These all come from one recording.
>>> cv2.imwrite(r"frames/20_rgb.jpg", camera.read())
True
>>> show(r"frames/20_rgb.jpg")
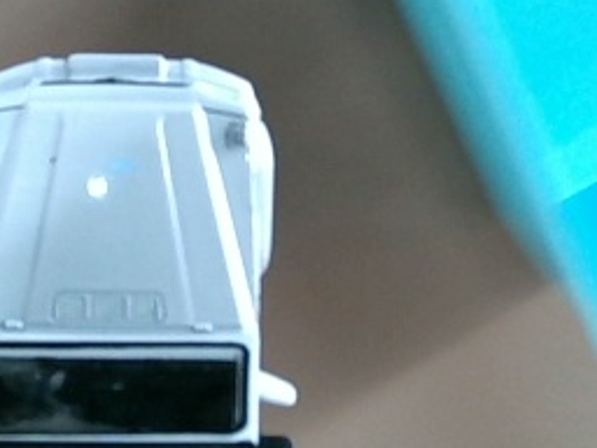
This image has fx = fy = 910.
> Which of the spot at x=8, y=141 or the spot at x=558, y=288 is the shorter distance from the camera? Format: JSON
{"value": "spot at x=8, y=141"}
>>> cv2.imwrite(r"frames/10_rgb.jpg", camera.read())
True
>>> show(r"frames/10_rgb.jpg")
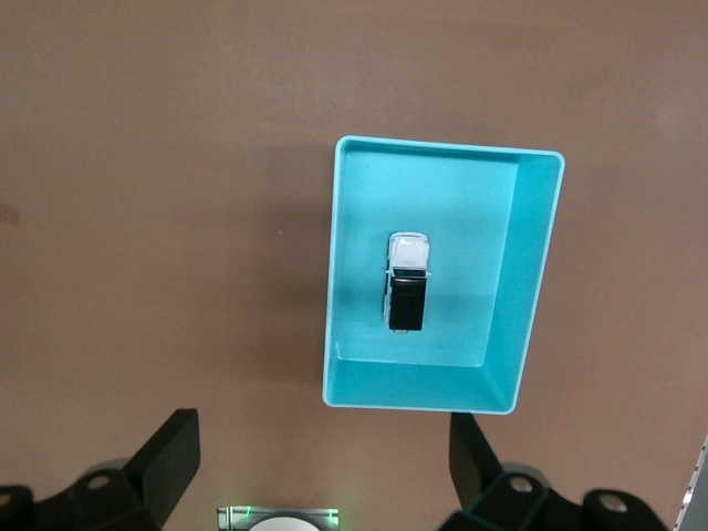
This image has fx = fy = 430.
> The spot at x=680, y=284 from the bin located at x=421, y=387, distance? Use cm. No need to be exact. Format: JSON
{"value_cm": 39}
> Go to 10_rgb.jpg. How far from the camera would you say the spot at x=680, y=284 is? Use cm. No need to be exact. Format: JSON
{"value_cm": 60}
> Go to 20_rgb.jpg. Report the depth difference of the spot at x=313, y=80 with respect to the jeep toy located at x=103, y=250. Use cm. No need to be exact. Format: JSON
{"value_cm": 24}
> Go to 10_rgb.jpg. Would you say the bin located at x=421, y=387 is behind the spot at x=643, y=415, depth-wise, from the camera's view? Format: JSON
{"value": false}
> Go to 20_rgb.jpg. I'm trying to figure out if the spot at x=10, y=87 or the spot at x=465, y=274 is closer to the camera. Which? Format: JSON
{"value": "spot at x=10, y=87"}
